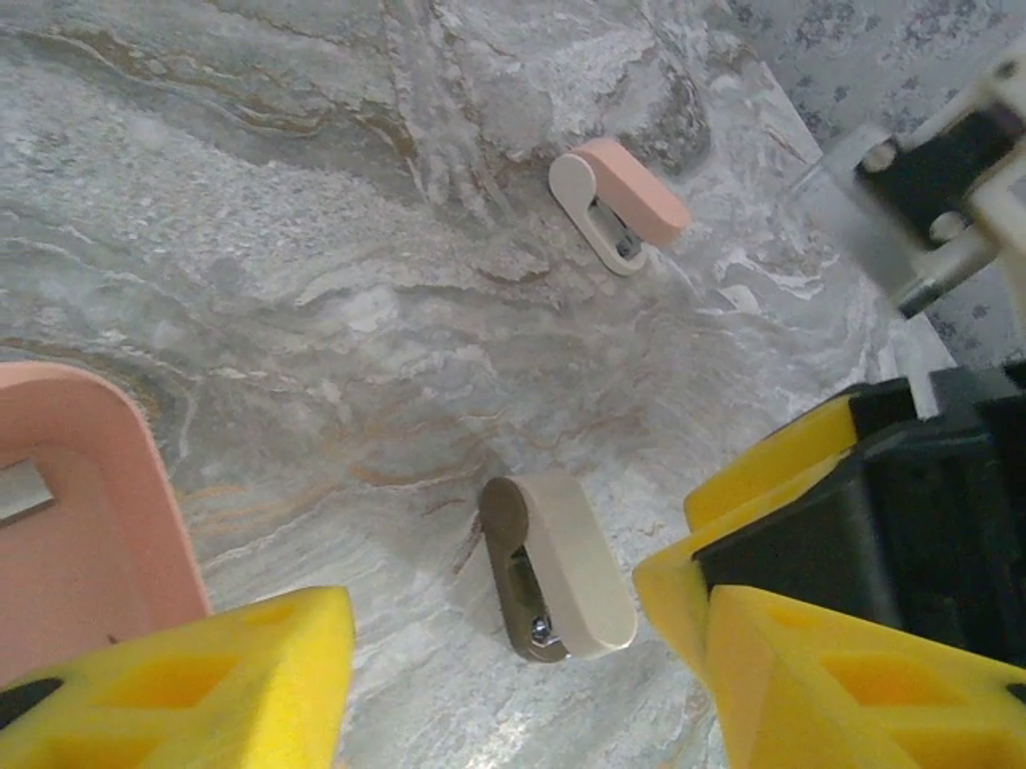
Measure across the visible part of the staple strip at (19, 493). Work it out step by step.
Physical span ≈ 1.3 cm
Edges: (9, 466), (28, 514)
Span in pixels = √((28 - 9)² + (514 - 466)²) = 52 px
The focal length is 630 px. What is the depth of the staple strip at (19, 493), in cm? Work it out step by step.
Distance from the camera = focal length · physical span / span in pixels = 630 · 1.3 / 52 = 15.8 cm
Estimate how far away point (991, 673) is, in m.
0.064
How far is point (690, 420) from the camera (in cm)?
31.0
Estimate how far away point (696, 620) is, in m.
0.139
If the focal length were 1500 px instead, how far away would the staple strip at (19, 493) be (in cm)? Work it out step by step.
Distance from the camera = focal length · physical span / span in pixels = 1500 · 1.3 / 52 = 37.5 cm
